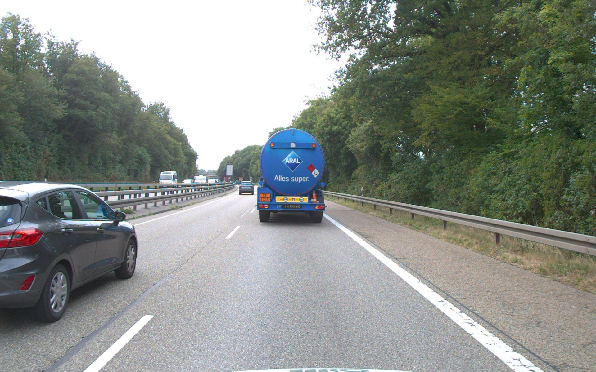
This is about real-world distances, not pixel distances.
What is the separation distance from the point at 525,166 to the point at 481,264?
7.17 m

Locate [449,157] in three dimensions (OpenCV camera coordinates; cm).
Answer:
(717, -118, 2445)

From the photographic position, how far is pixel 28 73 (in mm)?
51128

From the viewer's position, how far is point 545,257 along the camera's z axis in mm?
9844

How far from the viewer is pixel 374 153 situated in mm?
41550

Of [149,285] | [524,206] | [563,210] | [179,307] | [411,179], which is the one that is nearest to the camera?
[179,307]

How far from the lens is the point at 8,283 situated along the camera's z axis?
4517mm

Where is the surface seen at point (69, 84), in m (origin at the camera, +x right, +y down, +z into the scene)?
(-27.92, -11.22, 59.96)

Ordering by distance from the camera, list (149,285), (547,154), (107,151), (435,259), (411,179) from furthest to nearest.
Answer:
1. (107,151)
2. (411,179)
3. (547,154)
4. (435,259)
5. (149,285)

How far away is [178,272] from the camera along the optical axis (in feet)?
27.7

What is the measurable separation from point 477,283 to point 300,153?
33.6ft

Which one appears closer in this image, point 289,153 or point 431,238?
point 431,238

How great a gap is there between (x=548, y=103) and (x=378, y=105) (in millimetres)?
19444

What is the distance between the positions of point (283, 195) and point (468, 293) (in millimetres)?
11010

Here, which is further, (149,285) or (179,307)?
(149,285)

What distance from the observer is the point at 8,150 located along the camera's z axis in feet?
144

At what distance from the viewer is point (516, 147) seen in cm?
1793

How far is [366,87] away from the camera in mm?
28790

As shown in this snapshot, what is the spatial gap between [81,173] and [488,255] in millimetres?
61793

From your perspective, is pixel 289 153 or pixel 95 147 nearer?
pixel 289 153

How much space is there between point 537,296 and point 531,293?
164mm

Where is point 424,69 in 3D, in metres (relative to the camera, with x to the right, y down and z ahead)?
(6.24, -5.57, 25.68)

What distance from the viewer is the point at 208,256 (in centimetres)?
1022
